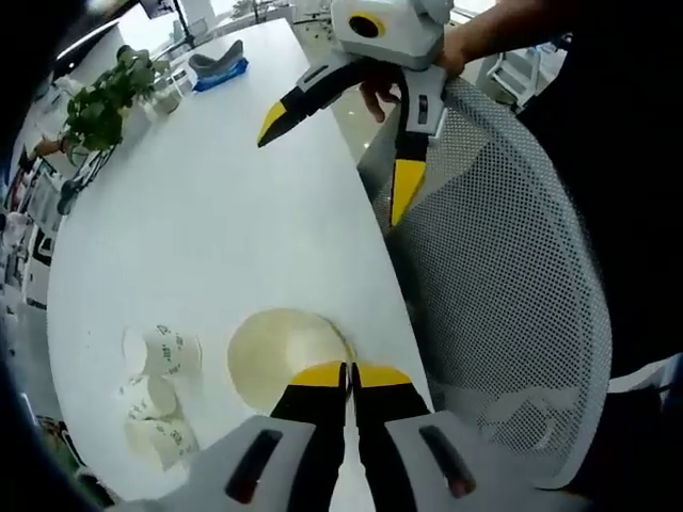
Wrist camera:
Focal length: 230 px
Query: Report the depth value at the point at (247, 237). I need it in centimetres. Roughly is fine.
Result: about 27 cm
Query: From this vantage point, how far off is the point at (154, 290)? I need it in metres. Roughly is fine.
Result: about 0.24 m
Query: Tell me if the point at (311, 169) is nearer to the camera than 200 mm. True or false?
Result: false
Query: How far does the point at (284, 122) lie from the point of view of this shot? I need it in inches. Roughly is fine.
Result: about 7 in
